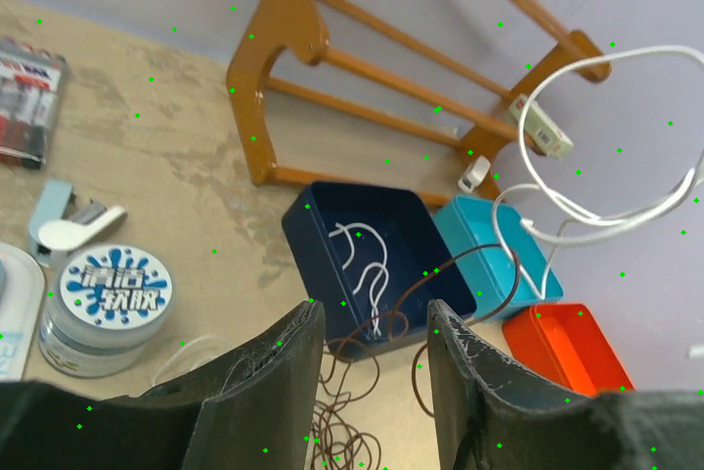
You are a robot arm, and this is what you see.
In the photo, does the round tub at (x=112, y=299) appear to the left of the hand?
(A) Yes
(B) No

A

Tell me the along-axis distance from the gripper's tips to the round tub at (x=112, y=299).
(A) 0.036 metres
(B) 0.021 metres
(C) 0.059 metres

C

